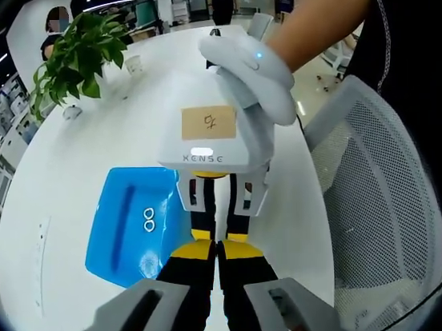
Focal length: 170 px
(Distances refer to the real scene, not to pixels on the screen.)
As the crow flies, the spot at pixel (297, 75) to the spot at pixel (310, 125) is 215.8 cm.
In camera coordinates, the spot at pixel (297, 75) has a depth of 190.8 cm.
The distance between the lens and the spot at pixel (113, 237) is 20.7 cm.
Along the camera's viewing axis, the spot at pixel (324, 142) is 28.7 cm out.
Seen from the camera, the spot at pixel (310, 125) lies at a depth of 30.0 cm.
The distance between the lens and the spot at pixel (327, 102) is 25.3 cm.
